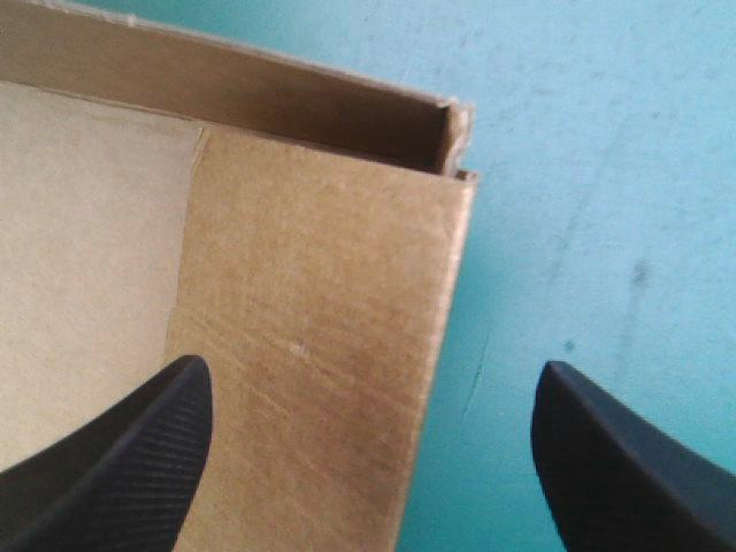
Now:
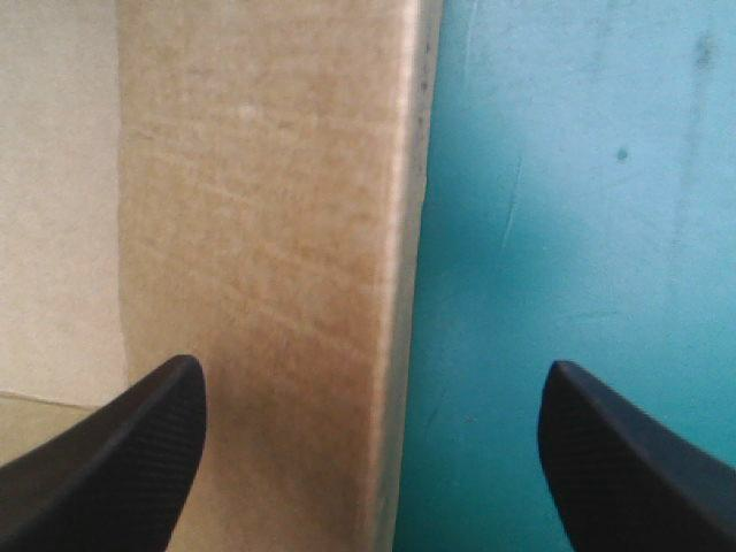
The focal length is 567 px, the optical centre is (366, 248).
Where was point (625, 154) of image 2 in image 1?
[571, 345]
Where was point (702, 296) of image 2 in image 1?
hidden
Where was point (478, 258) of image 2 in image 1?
[445, 415]
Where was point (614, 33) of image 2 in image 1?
[570, 249]
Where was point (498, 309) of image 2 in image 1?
[457, 462]
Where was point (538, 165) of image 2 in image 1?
[502, 344]
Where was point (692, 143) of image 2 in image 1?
[626, 343]
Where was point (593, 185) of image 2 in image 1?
hidden
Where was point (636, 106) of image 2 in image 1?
[583, 308]
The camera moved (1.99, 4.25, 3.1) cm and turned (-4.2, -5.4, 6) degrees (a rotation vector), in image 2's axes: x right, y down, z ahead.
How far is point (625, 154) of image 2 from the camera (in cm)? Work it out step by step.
Match in image 1: (571, 345)
Lens distortion: small
With the camera's turn undone = (571, 345) rotated by (4.2, 5.4, -6) degrees = (639, 280)
Disparity in y = 280 - 154 = 126 px
Pixels from centre = 280 - 248 = 32 px
Depth = (focal length * move down - pixels from centre * move ahead) / disparity = (567 * 4.25 - 32 * 3.1) / 126 = (2409.75 - 99.2) / 126 = 2310.55 / 126 = 18.3 cm
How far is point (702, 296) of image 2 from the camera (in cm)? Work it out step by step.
Match in image 1: hidden, so can't triangulate
Depth ~ 18.9 cm
